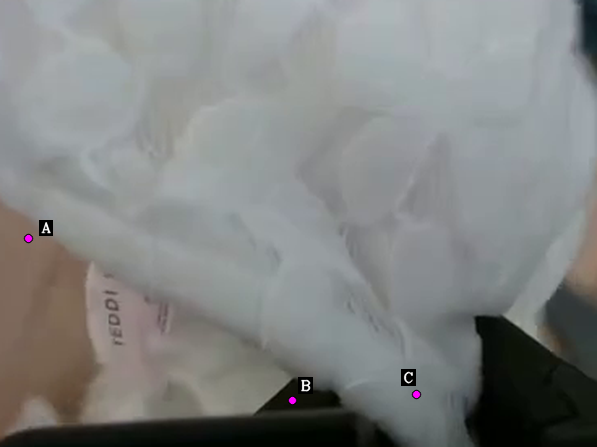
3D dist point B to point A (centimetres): 19.8
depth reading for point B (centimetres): 6.5
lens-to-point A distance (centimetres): 23.1
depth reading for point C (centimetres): 7.1
